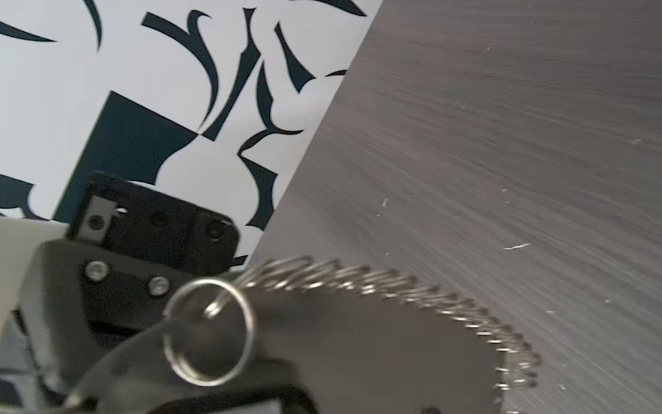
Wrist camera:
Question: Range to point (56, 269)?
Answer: 0.133 m

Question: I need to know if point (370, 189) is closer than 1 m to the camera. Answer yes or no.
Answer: Yes

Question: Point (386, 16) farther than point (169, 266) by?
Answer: 0.460 m

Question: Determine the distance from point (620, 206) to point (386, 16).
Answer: 0.479 m

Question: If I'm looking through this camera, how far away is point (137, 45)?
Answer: 0.582 m

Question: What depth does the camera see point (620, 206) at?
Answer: 0.284 m

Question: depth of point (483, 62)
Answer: 0.440 m

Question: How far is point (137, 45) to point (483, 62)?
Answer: 0.487 m

